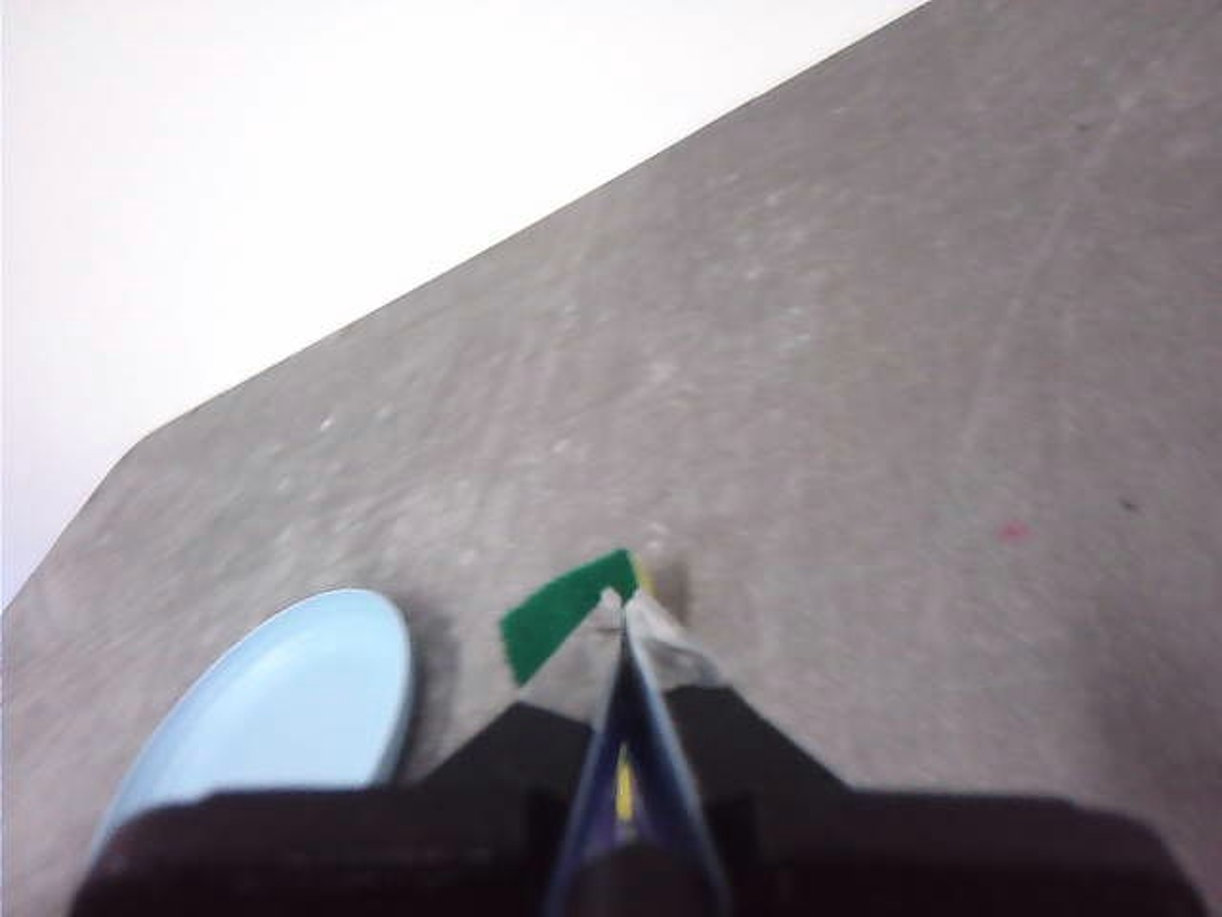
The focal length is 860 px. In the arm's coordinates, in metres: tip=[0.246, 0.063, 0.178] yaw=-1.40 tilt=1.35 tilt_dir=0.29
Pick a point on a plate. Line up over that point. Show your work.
Plate: pixel (289, 717)
Spot straight below the gripper: below the picture
Error right in the picture ≈ -0.295 m
Error up in the picture ≈ 0.205 m
Picture right, in the arm's axes = (cos(yaw), sin(yaw)) = (cos(-1.40), sin(-1.40)) = (0.170, -0.985)
Picture up, in the arm's axes = (-sin(yaw), cos(yaw)) = (0.985, 0.170)
Move = error right × picture right + error up × picture up = -0.295 × (0.170, -0.985) + 0.205 × (0.985, 0.170) = (0.152, 0.325) m
New position = tip + move = (0.246, 0.063) + (0.152, 0.325) = (0.398, 0.388) m
Distance to move = √(0.152² + 0.325²) = 0.359 m
Lined up before moving (within 0.02 m)? 0.359 ≥ 0.02, so no
